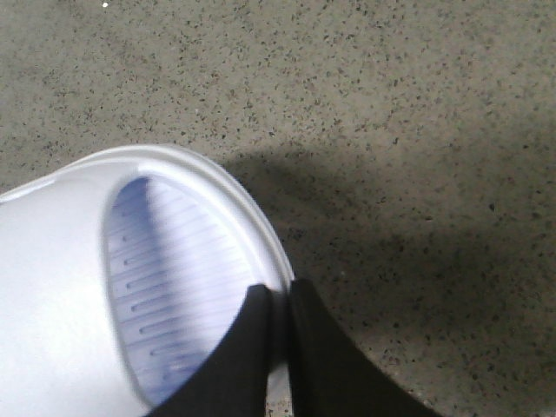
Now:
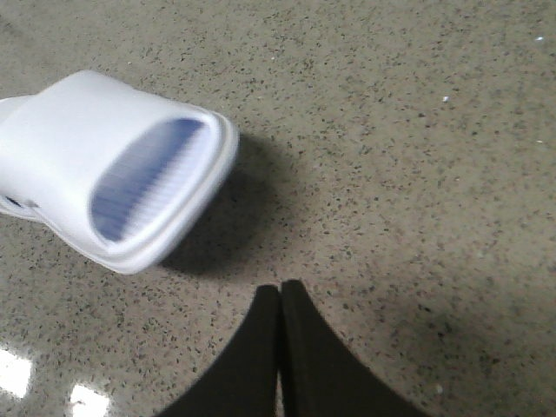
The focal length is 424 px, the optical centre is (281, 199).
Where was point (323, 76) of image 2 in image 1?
[104, 120]
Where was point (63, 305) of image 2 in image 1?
out of view
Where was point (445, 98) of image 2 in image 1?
[197, 110]
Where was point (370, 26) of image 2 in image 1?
[128, 58]
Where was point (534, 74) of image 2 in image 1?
[255, 64]
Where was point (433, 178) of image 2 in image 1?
hidden
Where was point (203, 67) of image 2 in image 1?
[7, 145]
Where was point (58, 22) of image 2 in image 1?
out of view
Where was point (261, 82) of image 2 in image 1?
[57, 143]
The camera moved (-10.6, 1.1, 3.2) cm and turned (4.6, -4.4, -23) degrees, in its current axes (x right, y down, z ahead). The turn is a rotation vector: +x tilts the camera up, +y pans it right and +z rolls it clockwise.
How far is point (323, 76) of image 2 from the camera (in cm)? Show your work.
In image 1: (104, 120)
Lens distortion: small
With the camera's turn undone = (104, 120) rotated by (-4.6, 4.4, 23) degrees = (179, 102)
Shift in x = 179 - 323 = -144 px
Pixels from centre = 179 - 281 = -102 px
Depth = (focal length × move right - pixels from centre × move ahead) / shift = (424 × (-10.6) - (-102) × 3.2) / (-144) = (-4494.4 - (-326.4)) / (-144) = -4168 / (-144) = 28.9 cm
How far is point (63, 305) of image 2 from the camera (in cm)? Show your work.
In image 1: out of view, so can't triangulate
Depth by eye ≈ 27.5 cm
